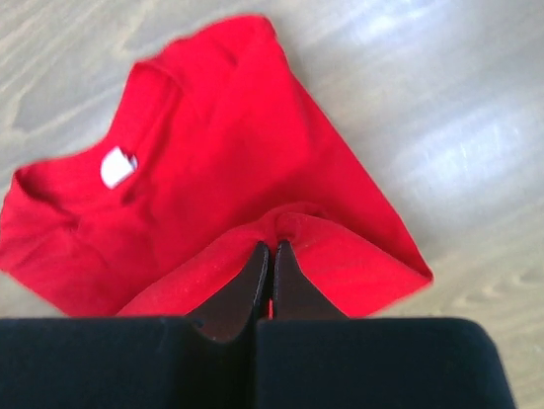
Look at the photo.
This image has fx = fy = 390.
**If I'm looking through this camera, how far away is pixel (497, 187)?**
Around 10.2 inches.

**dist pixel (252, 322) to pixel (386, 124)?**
Around 8.2 inches.

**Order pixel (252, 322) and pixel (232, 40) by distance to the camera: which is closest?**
Pixel (252, 322).

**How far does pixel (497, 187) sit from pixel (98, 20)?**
Around 11.4 inches.

